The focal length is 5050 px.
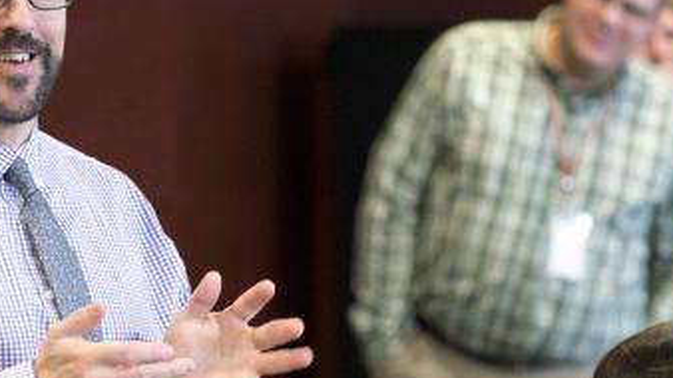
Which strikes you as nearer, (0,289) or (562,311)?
(0,289)

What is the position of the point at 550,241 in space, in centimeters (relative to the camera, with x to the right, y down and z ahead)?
(44, 11, 1027)

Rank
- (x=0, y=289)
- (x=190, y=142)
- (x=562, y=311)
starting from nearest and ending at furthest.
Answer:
(x=0, y=289)
(x=562, y=311)
(x=190, y=142)

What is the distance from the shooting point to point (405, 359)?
10609 millimetres

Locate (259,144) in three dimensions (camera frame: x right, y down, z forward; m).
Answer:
(-0.20, -0.12, 13.45)

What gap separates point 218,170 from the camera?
13202mm

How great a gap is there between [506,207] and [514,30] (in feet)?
1.46

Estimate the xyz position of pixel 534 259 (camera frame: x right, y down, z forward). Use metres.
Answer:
(0.40, 0.14, 10.26)

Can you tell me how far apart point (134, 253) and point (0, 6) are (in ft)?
1.68

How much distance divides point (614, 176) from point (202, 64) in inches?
114

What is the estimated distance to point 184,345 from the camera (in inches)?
213

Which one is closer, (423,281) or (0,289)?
(0,289)

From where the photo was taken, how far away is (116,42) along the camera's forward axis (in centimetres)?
1262

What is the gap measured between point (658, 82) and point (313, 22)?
3.17 metres

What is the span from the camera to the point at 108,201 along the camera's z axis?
588 centimetres

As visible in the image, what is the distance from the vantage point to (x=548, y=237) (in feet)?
33.7

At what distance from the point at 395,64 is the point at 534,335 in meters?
2.99

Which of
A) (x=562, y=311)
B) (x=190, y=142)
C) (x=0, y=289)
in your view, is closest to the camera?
(x=0, y=289)

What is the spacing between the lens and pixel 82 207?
18.9 feet

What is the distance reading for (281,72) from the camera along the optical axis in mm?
13513

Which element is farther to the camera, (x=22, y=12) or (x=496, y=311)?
(x=496, y=311)

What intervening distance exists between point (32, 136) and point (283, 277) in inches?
315

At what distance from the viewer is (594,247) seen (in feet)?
34.0
